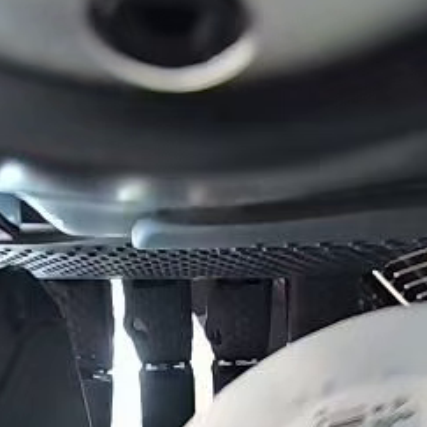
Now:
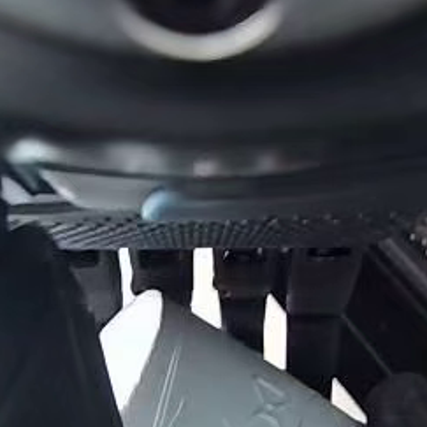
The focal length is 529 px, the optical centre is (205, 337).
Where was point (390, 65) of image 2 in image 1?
on the gripper
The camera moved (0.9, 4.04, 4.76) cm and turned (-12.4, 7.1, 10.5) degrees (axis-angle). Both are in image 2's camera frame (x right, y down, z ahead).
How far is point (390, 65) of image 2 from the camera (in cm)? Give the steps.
In image 1: it moves with the camera, so can't triangulate
Depth by eye ≈ 4.5 cm
